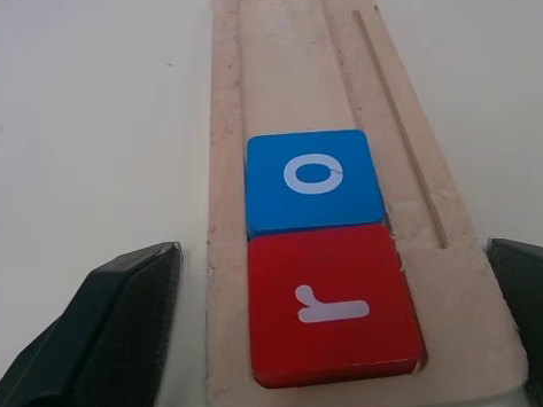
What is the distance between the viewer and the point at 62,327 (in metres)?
0.069

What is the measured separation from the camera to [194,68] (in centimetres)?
15.4

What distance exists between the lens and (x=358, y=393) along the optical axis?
0.078 metres

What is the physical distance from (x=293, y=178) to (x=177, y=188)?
3.3 cm

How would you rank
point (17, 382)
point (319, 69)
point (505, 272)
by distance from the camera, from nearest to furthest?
point (17, 382), point (505, 272), point (319, 69)

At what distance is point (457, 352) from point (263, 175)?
5.6 cm

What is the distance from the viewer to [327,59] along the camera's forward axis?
0.148 m

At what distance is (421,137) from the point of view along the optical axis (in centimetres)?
11.8

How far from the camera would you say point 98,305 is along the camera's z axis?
0.074m

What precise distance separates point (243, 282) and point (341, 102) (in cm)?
6.7

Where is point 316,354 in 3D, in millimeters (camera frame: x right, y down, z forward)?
(8, 26, 78)

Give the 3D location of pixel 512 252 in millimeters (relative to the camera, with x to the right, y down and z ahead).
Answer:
(48, 10, 87)

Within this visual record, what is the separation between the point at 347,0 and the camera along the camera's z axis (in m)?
0.166

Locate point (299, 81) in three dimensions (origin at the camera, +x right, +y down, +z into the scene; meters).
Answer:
(0.009, -0.038, 0.141)

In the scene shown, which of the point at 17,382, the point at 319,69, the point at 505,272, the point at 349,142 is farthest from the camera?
the point at 319,69

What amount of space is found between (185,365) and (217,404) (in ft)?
0.046

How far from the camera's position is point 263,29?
16.1 centimetres

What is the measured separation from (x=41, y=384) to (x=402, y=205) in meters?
0.079

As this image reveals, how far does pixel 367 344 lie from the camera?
78mm

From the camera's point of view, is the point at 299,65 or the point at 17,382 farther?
the point at 299,65

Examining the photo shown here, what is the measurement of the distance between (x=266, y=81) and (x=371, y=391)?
0.097 metres

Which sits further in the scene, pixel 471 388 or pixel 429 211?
pixel 429 211
